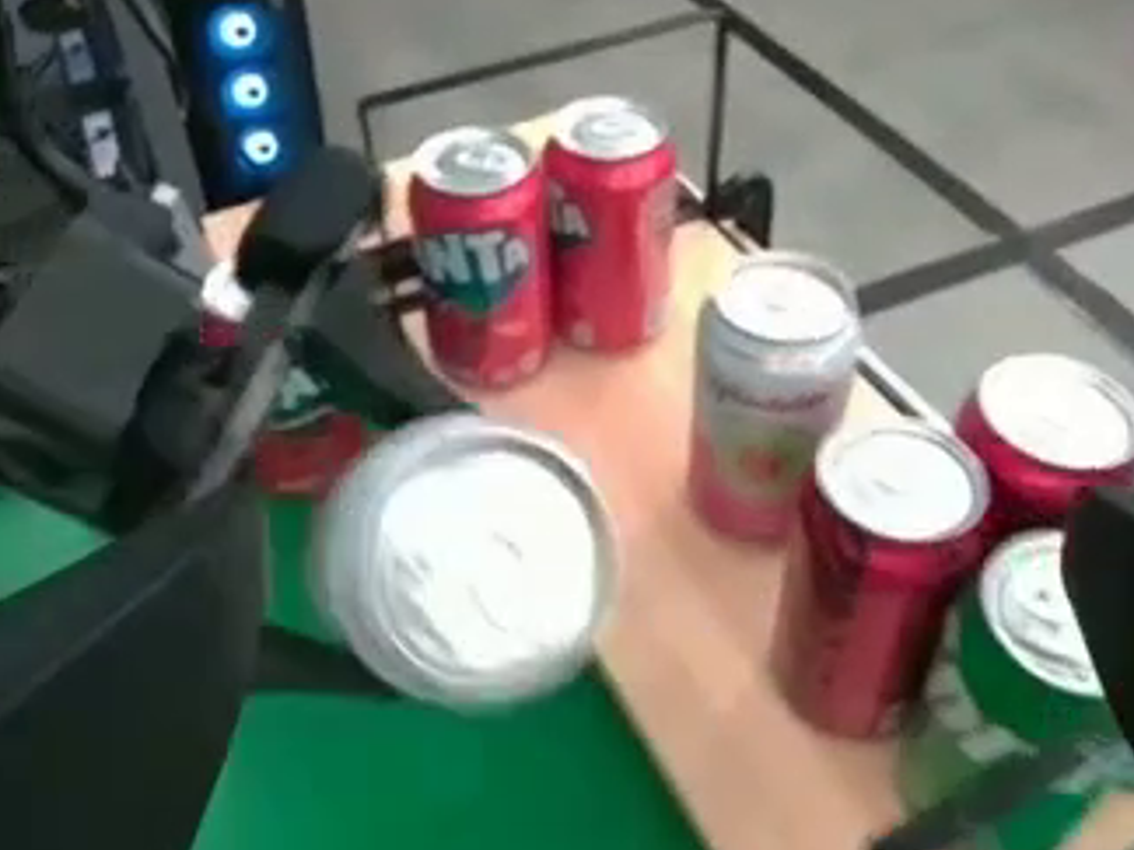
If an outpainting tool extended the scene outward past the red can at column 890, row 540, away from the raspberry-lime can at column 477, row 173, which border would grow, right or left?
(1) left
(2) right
2
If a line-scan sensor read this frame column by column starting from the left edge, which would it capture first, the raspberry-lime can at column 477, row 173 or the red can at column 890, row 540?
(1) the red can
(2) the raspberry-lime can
2
